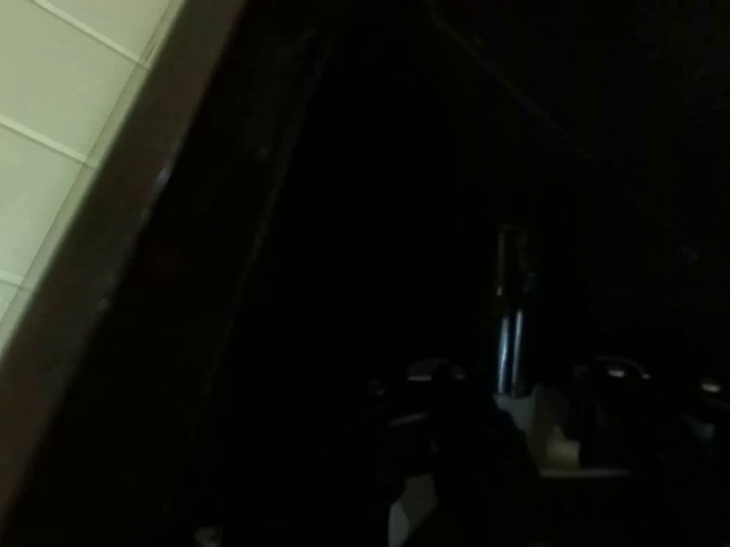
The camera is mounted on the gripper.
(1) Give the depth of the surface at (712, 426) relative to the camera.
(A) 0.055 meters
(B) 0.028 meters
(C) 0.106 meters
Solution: C
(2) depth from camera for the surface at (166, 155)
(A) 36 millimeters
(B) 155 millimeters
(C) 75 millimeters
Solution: C
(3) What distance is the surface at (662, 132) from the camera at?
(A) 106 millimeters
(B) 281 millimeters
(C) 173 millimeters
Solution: C
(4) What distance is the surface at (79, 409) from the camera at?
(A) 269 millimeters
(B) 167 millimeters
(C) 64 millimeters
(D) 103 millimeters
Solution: C
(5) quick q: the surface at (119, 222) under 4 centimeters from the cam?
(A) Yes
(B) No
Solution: B
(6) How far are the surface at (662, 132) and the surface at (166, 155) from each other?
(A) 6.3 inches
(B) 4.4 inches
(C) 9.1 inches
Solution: A
